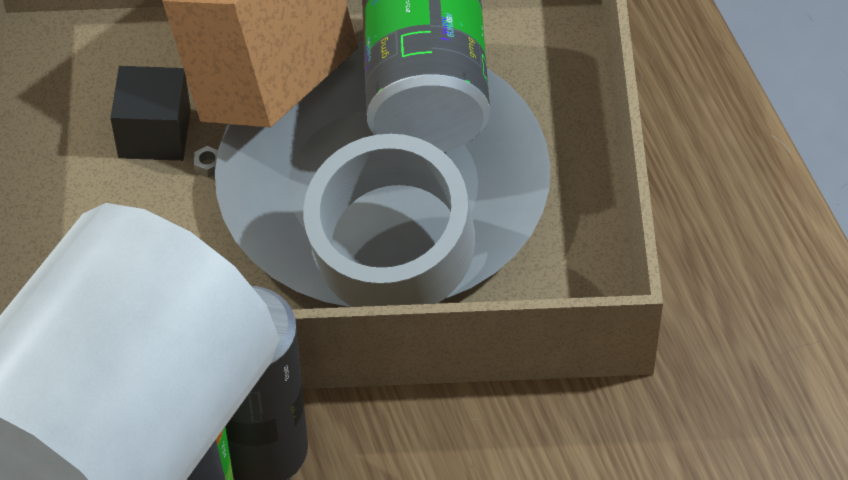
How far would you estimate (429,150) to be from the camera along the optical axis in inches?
53.17

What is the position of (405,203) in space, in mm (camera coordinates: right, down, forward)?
(-11, -22, 1427)

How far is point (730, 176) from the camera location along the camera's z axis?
4.745ft

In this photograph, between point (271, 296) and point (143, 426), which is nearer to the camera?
point (143, 426)

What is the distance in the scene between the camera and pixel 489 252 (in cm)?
139.2

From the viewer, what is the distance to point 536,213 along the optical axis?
4.605ft

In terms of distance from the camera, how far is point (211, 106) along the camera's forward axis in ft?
4.64

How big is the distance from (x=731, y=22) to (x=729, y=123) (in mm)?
942

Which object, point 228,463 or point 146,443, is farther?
point 228,463

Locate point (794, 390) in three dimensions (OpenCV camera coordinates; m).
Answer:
(0.215, 0.087, 1.357)

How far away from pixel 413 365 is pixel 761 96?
307 mm

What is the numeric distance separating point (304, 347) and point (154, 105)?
0.658ft

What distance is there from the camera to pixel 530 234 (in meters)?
1.40

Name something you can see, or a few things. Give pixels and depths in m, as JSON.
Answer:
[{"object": "cube", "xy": [150, 113], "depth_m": 1.422}]

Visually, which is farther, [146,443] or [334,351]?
[334,351]

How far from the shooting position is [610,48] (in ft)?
4.85

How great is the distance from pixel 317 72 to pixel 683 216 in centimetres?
24.1

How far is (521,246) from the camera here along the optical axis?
139.0 cm
